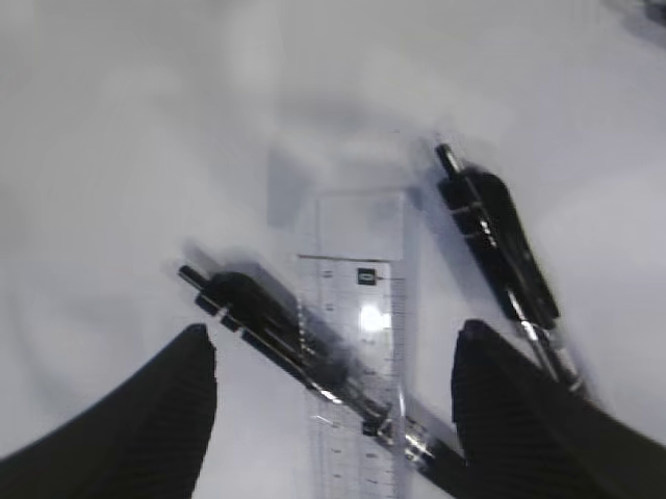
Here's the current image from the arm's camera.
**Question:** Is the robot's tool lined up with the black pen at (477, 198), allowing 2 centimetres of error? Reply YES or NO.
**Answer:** NO

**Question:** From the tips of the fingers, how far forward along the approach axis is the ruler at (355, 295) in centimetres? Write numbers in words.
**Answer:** two centimetres

